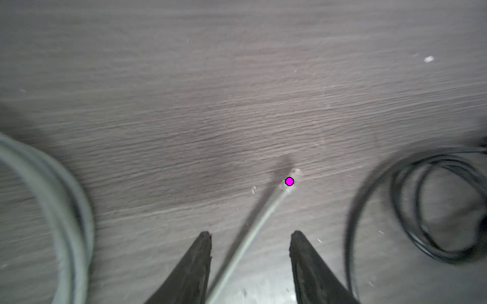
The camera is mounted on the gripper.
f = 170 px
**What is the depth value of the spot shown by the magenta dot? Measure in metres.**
0.162 m.

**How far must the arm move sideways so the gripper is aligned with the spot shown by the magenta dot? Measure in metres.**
0.040 m right.

